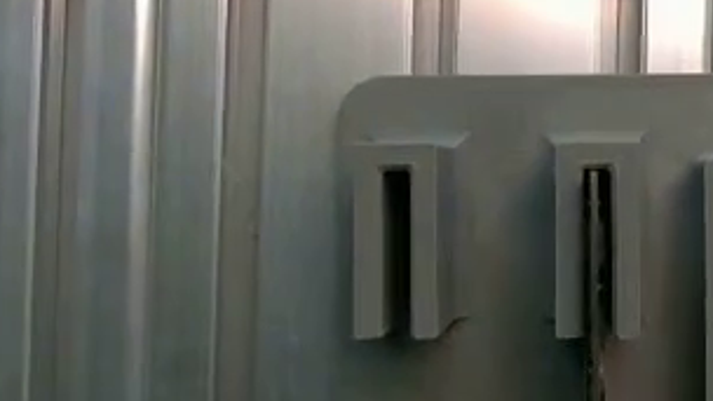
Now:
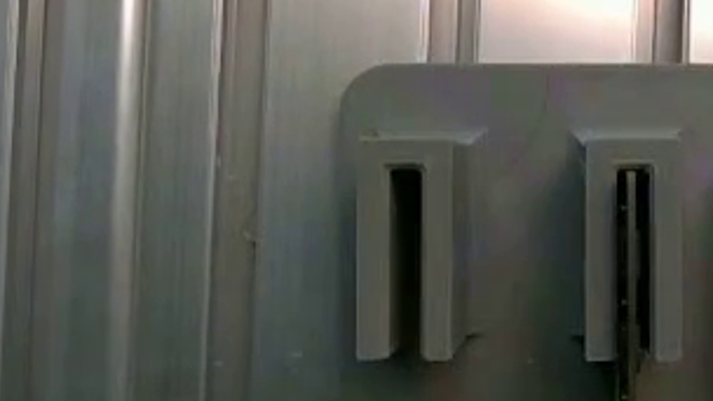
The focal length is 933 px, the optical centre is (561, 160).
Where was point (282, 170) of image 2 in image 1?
[283, 172]
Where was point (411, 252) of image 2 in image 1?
[398, 244]
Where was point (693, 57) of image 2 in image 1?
[650, 67]
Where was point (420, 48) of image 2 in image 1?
[405, 60]
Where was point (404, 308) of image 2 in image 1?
[392, 294]
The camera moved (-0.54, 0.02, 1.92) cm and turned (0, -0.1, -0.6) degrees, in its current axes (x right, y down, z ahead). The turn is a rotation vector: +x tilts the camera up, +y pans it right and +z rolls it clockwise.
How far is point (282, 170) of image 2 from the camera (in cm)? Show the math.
In image 1: (283, 172)
Lens distortion: small
Without the rotation = (283, 172) rotated by (0, 0.1, 0.6) degrees = (285, 169)
Parallax in x = 285 - 282 = 3 px, too small to triangulate
Depth ≈ 17.5 cm
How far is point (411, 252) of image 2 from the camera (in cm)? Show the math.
In image 1: (398, 244)
Lens distortion: small
Without the rotation = (398, 244) rotated by (0, 0.1, 0.6) degrees = (399, 242)
Parallax in x = 399 - 411 = -12 px
Pixels from centre = 399 - 561 = -162 px
Depth = (focal length · move right - pixels from centre · move ahead) / parallax = (933 · (-0.54) - (-162) · 1.92) / (-12) = (-503.82 - (-311.04)) / (-12) = -192.78 / (-12) = 16.1 cm
